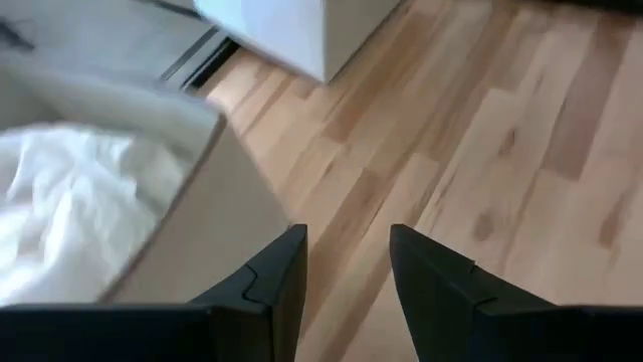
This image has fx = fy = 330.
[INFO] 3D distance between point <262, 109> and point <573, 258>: 42.5 cm.
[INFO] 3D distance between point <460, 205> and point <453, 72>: 21.1 cm.
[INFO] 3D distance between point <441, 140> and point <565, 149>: 14.0 cm.
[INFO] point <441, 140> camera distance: 41.6 cm.
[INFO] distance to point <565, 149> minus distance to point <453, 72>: -8.5 cm.
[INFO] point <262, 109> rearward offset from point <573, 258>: 16.7 cm.
